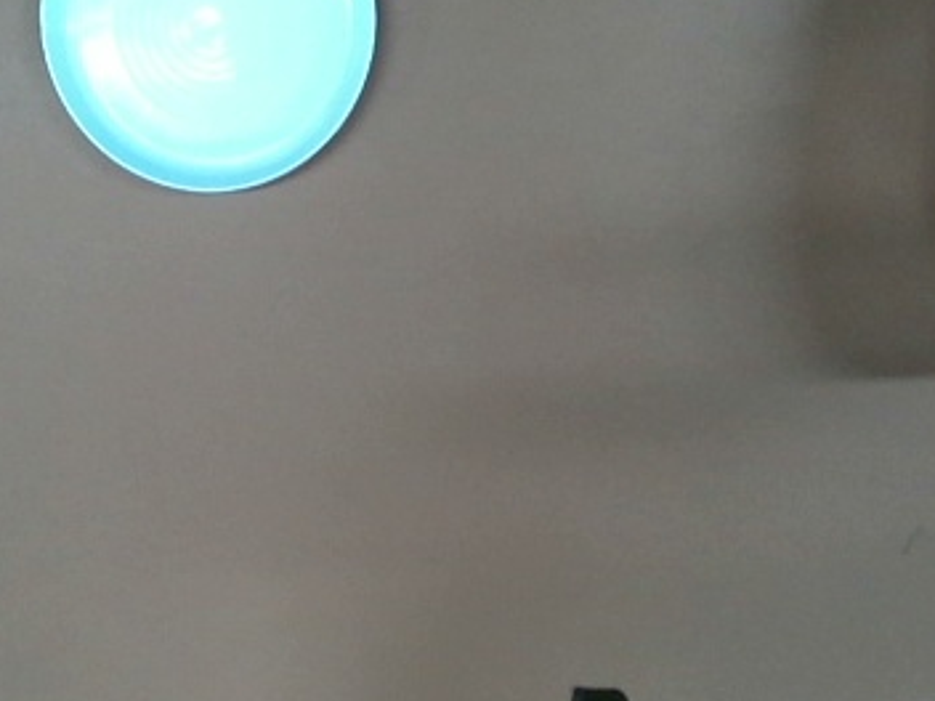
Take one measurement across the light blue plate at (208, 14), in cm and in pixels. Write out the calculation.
Physical size ≈ 18.5 cm
Edges: (41, 17), (375, 17)
Size in pixels = 375 - 41 = 334 px
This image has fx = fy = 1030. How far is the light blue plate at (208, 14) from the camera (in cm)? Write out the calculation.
Distance = focal length × physical size / size in pixels = 1030 × 18.5 / 334 = 57.1 cm
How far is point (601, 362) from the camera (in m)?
0.618
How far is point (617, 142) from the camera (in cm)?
58.9
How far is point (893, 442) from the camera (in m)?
0.623
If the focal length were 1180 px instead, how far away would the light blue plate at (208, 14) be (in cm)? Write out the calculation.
Distance = focal length × physical size / size in pixels = 1180 × 18.5 / 334 = 65.4 cm
